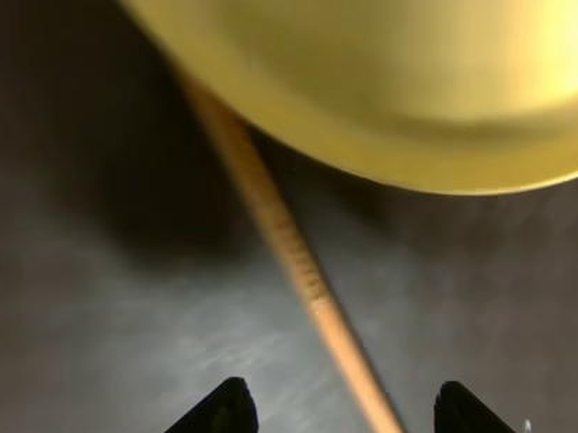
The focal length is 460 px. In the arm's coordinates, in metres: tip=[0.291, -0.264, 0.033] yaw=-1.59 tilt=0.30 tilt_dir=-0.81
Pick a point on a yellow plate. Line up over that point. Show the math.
Yellow plate: pixel (455, 91)
Where the gripper would land: (313, 329)
Error right in the image: about 0.037 m
Error up in the image: about 0.065 m
Image right, in the arm's axes = (cos(yaw), sin(yaw)) = (cos(-1.59), sin(-1.59)) = (-0.019, -1.000)
Image up, in the arm's axes = (-sin(yaw), cos(yaw)) = (1.000, -0.019)
Move = error right * image right + error up * image up = 0.037 * (-0.019, -1.000) + 0.065 * (1.000, -0.019) = (0.064, -0.038) m
New position = tip + move = (0.291, -0.264) + (0.064, -0.038) = (0.355, -0.302) m
Distance to move = sqrt(0.064^2 + (-0.038)^2) = 0.074 m
Lined up already (within 0.02 m)? 0.074 >= 0.02, so no
